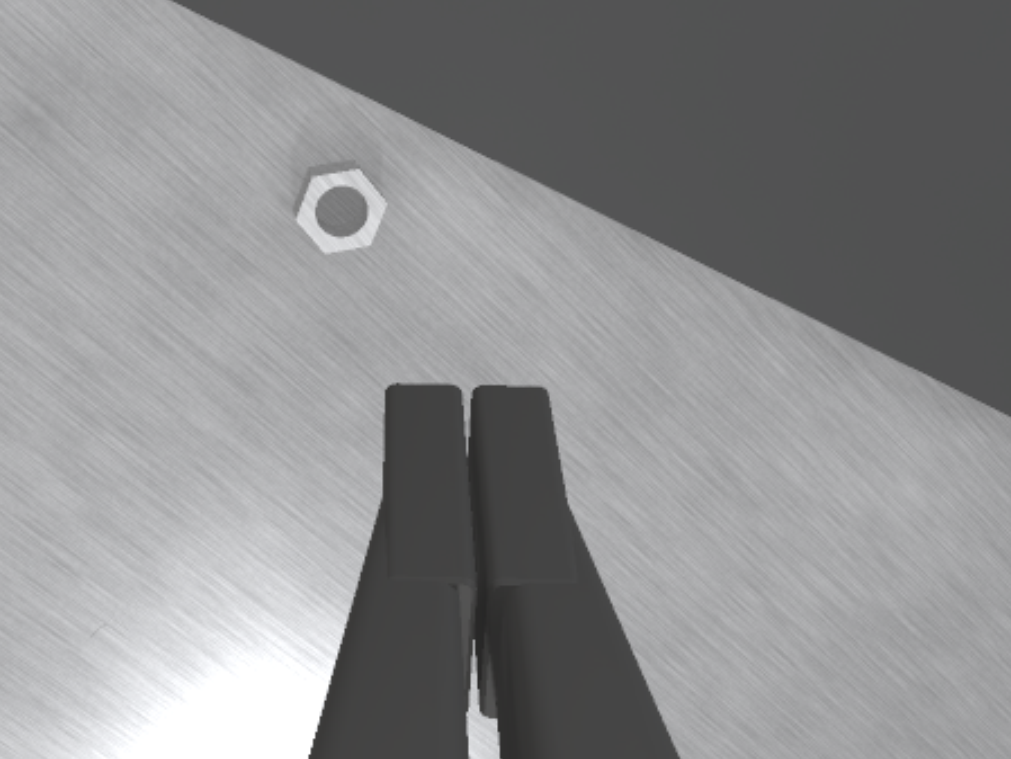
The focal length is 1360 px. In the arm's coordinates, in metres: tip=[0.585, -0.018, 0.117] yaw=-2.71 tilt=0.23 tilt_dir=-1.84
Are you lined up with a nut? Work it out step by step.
Nut: at (350, 230)
Going straight down, the gripper lands at: (382, 266)
Error right in the picture ≈ -0.006 m
Error up in the picture ≈ 0.007 m
Picture right, in the arm's axes = (cos(yaw), sin(yaw)) = (cos(-2.71), sin(-2.71)) = (-0.908, -0.418)
Picture up, in the arm's axes = (-sin(yaw), cos(yaw)) = (0.418, -0.908)
Move = error right · picture right + error up · picture up = -0.006 · (-0.908, -0.418) + 0.007 · (0.418, -0.908) = (0.008, -0.004) m
Target = tip + move = (0.585, -0.018) + (0.008, -0.004) = (0.593, -0.022) m
Distance to move = √(0.008² + (-0.004)²) = 0.009 m
Lined up (within 0.02 m)? 0.009 < 0.02, so yes
